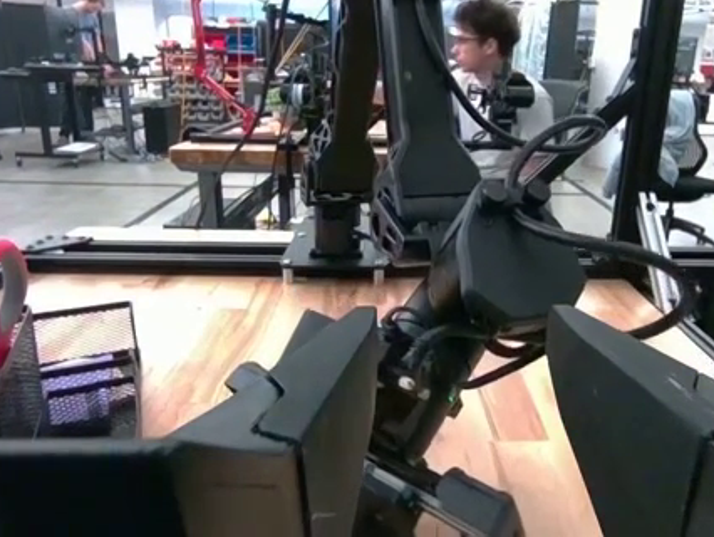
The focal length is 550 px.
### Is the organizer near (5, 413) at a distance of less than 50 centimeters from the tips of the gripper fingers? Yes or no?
yes

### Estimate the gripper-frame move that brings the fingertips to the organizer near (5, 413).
21.4 centimeters left / 11.4 centimeters down / 12.1 centimeters forward

